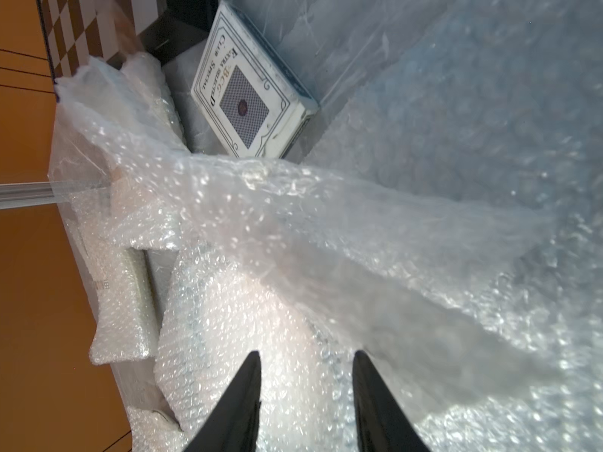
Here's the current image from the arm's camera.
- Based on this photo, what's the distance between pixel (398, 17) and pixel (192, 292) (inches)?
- ~11.0 inches
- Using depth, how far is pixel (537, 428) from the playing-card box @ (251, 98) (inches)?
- ~8.5 inches
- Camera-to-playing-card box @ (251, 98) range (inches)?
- ~6.4 inches
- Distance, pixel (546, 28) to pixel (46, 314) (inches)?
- ~35.8 inches
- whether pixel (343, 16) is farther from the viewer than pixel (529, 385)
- yes
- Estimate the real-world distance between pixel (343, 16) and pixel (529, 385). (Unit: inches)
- ~7.5 inches
